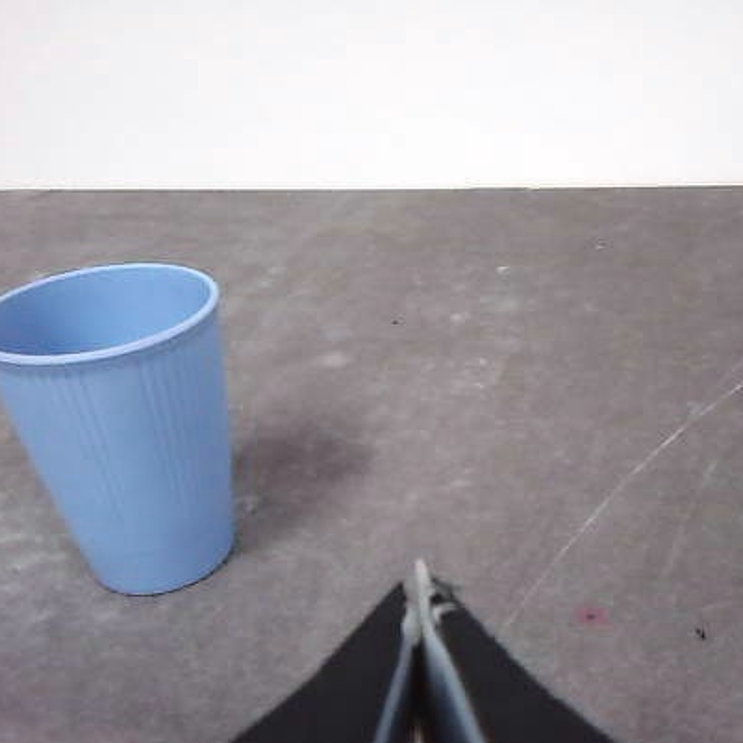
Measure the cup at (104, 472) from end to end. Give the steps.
True size ~ 12.0 cm
Endpoints: (89, 268), (113, 590)
Size in pixels = sqrt((113 - 89)**2 + (590 - 268)**2) = 323 px
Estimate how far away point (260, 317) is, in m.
0.54
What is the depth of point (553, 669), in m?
0.28
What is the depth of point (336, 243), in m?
0.65
